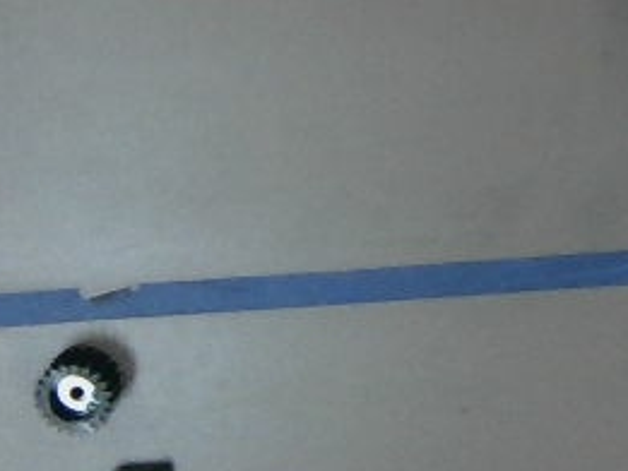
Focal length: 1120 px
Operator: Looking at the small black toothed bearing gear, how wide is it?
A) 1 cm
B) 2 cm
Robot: B
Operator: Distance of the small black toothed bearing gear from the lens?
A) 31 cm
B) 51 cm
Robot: A
